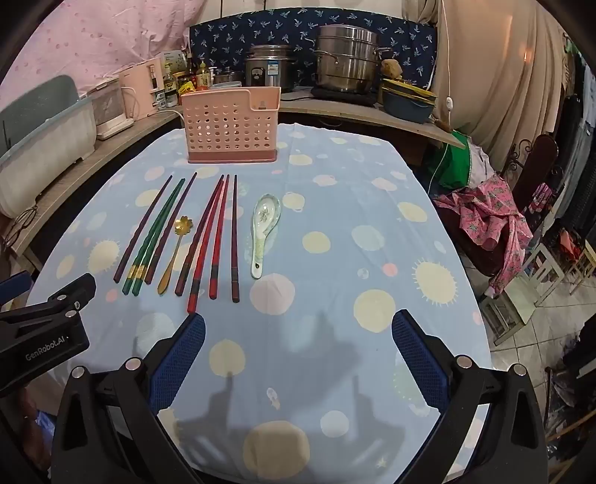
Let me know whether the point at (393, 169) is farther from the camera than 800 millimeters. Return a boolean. False
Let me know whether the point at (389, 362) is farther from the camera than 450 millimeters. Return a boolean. False
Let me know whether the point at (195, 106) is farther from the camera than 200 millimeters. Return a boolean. True
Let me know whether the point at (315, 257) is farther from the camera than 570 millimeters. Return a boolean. False
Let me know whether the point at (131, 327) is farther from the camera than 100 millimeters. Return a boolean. True
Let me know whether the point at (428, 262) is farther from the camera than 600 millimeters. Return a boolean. False
